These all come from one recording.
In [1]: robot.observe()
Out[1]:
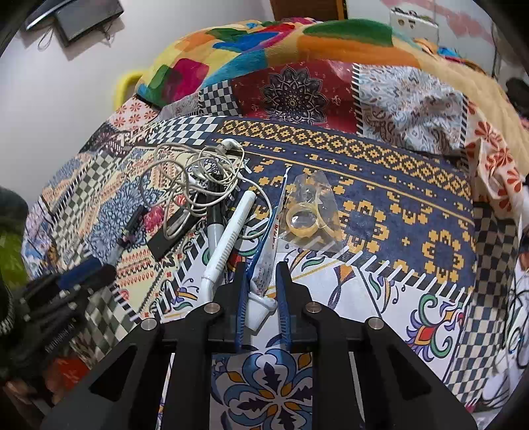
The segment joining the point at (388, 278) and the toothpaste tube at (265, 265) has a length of 8.2 cm.
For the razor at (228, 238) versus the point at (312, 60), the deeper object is the point at (312, 60).
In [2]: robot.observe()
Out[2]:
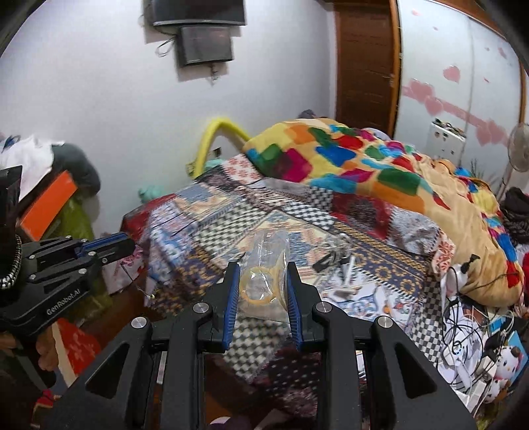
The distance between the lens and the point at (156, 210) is 55.2 cm.
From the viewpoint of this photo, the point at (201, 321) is 7.2 cm away.
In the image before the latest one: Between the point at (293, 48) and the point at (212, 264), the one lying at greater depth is the point at (293, 48).
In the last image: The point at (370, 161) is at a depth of 73.3 cm.
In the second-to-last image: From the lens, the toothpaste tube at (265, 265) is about 13.0 cm away.
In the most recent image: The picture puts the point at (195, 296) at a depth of 43.3 cm.
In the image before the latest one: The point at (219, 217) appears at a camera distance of 14.3 cm.
